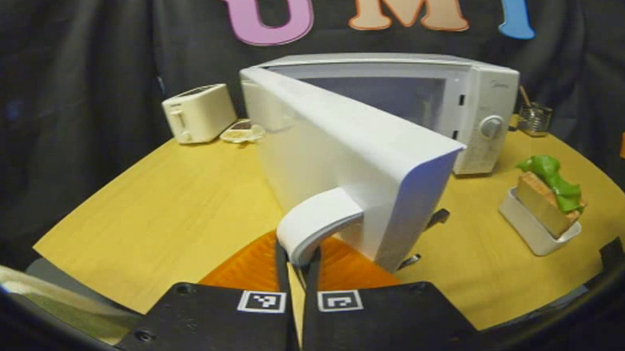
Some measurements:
Question: How far does the surface at (318,189) lie from the point of view of this shot in centimetres? Just the number.
Answer: 17.3

Question: how far the surface at (386,161) from the surface at (217,51)
Give it in centimetres. Just the number.
Answer: 77.4

Question: Estimate depth: the surface at (386,161). Give it in centimetres. Just the number.
Answer: 9.6

Question: Which one is closer to the lens, the surface at (196,161) or the surface at (362,217), in this image?
Answer: surface at (362,217)

Question: how about the surface at (167,7), is it farther than 40 cm from the camera
Answer: yes

Question: Please report the distance between the lens and the surface at (217,51). Give it in centimetres. Just the number.
Answer: 65.9

Question: How far is the surface at (90,228) from where the picture was taken in centimetres? Just the number.
Answer: 32.8

